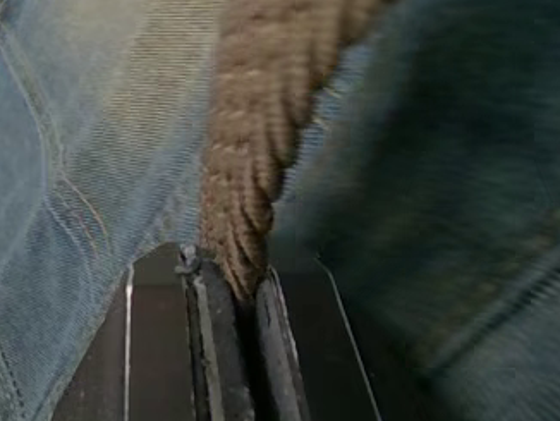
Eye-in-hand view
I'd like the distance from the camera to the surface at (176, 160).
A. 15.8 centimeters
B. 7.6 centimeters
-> A
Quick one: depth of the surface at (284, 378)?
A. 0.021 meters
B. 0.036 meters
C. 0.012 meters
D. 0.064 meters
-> D
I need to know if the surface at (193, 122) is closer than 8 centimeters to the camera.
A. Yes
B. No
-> B
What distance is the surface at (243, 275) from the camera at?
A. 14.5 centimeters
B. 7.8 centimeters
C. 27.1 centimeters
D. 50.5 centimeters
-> B
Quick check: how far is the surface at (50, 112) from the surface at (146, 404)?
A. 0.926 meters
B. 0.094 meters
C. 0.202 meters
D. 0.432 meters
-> C
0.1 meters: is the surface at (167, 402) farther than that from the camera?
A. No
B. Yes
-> A
